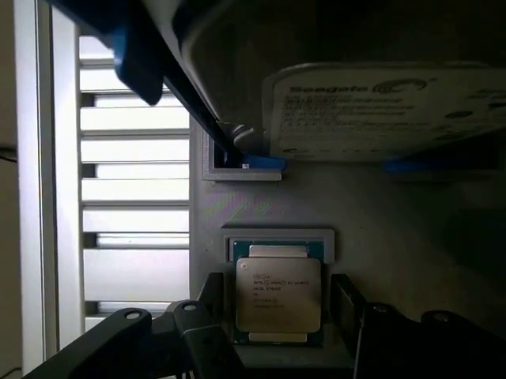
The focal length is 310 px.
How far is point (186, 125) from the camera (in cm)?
17.2
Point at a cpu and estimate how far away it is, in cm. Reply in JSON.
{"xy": [279, 294], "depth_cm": 15.1}
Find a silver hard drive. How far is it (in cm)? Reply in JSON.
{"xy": [379, 110], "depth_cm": 6.4}
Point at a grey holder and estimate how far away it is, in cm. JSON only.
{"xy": [329, 238], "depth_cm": 15.3}
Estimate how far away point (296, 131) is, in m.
0.086
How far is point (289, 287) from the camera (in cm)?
15.1
